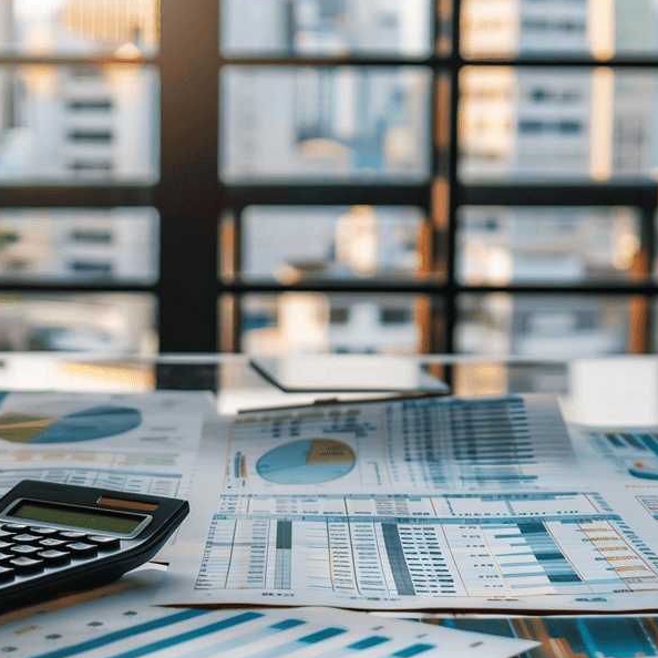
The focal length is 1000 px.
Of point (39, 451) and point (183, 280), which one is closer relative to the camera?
point (39, 451)

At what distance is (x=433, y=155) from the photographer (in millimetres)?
2020

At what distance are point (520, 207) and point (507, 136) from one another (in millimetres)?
312

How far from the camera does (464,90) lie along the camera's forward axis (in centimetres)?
195

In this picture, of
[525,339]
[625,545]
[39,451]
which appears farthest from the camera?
[525,339]

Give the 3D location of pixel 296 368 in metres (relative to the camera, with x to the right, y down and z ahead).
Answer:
(-0.03, 0.04, 1.01)

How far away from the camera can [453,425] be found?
766 mm

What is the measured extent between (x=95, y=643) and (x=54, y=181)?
1.91 meters

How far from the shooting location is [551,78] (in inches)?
80.6

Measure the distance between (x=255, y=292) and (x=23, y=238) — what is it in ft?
1.76

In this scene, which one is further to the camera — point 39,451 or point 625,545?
point 39,451

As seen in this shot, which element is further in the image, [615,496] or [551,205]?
[551,205]

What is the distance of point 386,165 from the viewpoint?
2197 millimetres

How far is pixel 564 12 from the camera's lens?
2201mm

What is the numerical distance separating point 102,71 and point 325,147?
0.55 m

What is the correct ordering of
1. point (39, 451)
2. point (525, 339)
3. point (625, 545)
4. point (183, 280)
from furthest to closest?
point (525, 339)
point (183, 280)
point (39, 451)
point (625, 545)

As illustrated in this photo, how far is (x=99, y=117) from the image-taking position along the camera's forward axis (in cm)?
220

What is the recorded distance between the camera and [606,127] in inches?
90.0

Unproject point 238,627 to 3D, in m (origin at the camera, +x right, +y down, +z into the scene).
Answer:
(-0.04, 0.13, 0.43)

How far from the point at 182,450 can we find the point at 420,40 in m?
1.46

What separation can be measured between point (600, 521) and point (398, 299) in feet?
5.05

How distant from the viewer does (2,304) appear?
6.89 ft

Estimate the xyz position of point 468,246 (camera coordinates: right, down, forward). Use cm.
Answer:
(28, -17, 204)
